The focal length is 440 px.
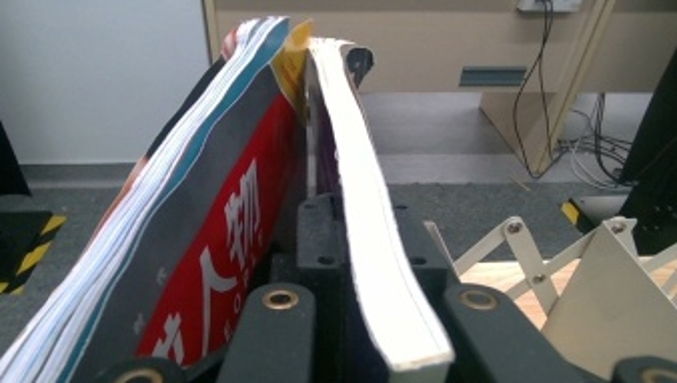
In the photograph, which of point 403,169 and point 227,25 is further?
point 403,169

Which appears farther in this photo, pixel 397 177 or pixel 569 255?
pixel 397 177

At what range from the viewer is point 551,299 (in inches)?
13.04

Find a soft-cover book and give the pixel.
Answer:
(383,267)

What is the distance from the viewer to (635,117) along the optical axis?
1.845 metres

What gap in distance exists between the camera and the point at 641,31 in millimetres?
1448

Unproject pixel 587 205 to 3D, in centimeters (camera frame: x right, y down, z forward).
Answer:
(86.7, 5.1, 157.4)

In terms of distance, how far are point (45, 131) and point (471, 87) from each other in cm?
148.3

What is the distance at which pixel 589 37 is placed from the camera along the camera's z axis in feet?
4.726

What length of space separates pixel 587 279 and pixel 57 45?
59.06 inches

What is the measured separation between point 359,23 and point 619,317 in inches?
48.22

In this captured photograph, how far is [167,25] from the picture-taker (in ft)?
4.160

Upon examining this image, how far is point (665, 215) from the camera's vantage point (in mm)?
1421

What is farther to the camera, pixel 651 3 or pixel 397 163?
pixel 397 163

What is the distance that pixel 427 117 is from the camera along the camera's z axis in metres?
2.082

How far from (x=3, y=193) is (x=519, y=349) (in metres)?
1.631

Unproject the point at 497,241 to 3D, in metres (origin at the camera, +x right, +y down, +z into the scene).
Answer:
(0.103, 0.033, 0.289)

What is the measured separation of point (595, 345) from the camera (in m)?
0.292
